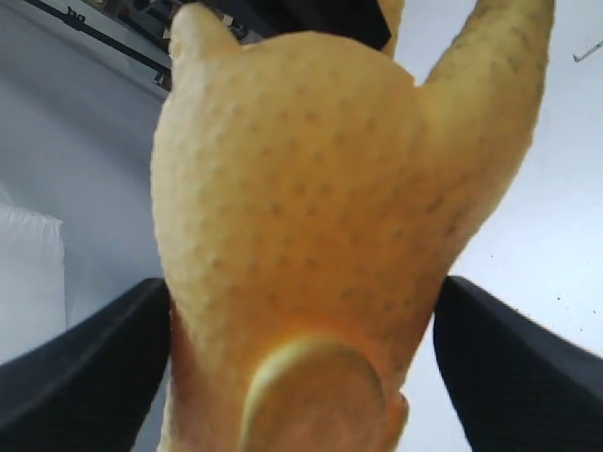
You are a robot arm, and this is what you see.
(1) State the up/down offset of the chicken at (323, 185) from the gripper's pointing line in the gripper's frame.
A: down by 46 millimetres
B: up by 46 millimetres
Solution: B
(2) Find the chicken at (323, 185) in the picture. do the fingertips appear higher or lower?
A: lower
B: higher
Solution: A
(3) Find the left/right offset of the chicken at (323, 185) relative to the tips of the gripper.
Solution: right by 3 millimetres
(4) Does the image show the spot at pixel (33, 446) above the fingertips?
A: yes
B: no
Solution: B
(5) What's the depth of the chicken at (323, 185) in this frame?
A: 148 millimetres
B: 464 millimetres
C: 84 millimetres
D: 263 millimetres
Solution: C
